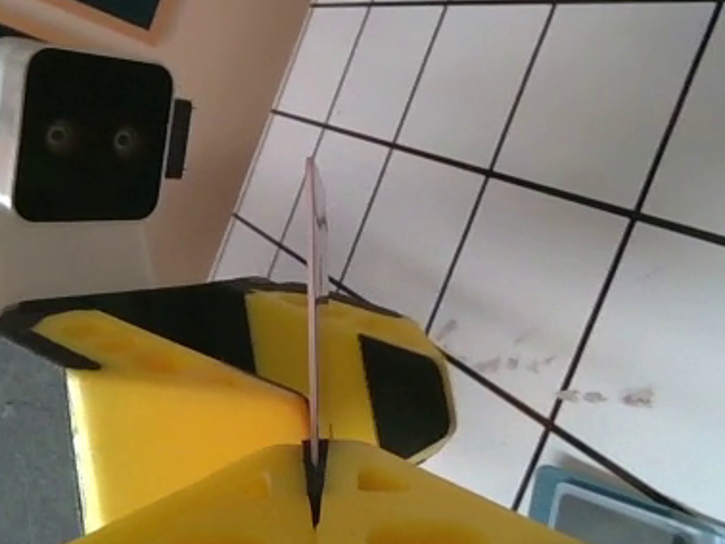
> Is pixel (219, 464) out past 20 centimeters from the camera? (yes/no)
No.
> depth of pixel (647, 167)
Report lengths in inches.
13.4
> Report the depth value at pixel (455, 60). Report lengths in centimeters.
46.9
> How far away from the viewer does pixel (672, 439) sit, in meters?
0.303
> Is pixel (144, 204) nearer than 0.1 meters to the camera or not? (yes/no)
No.
